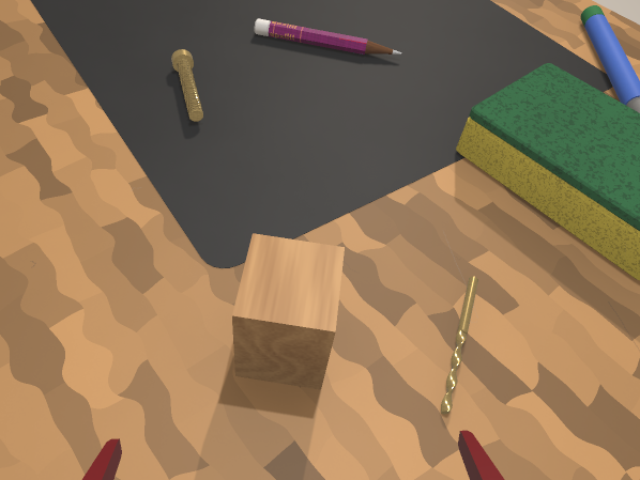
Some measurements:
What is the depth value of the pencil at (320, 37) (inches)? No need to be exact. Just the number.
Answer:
14
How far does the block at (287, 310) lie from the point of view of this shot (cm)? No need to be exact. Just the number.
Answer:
17
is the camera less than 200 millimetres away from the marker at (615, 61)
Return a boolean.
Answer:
false
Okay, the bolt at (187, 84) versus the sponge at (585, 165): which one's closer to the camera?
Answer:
sponge
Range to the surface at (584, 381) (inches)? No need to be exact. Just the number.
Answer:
9
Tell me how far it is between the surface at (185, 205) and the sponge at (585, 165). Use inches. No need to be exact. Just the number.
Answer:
7
